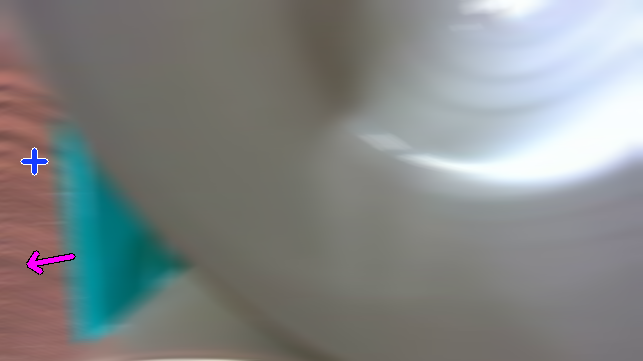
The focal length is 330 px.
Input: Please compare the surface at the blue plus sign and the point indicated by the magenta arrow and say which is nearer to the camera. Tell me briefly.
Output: Closer: the surface at the blue plus sign
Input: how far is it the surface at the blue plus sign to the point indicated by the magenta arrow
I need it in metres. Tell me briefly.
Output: approx 0.046 meters
